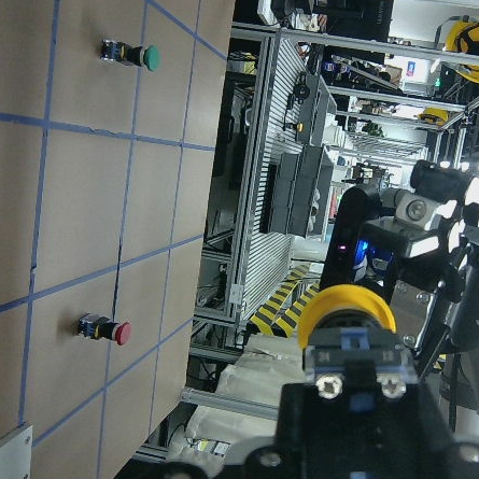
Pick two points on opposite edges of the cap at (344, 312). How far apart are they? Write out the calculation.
Real span ≈ 3.5 cm
Endpoints: (298, 322), (386, 304)
Span in pixels = √((386 - 298)² + (322 - 304)²) = 90 px
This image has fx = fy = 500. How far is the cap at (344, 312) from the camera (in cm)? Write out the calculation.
Depth = focal length × real span / span in pixels = 500 × 3.5 / 90 = 19.4 cm
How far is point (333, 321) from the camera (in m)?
0.178
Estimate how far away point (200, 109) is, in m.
1.194
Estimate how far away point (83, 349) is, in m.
0.857
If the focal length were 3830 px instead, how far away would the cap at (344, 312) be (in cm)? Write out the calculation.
Depth = focal length × real span / span in pixels = 3830 × 3.5 / 90 = 148.9 cm
